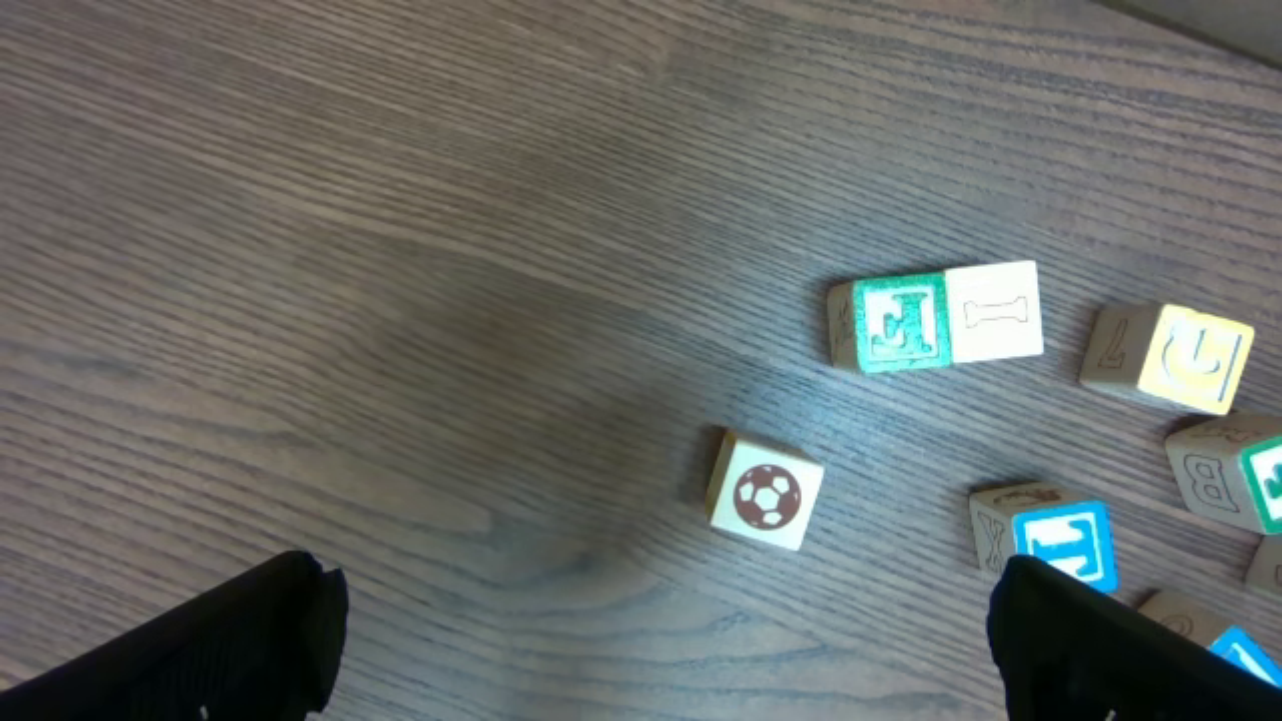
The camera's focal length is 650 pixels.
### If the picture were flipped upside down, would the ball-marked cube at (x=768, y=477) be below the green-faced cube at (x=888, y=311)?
no

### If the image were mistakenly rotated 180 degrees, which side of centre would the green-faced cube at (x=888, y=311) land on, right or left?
left

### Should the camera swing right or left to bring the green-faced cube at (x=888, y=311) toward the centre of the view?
right

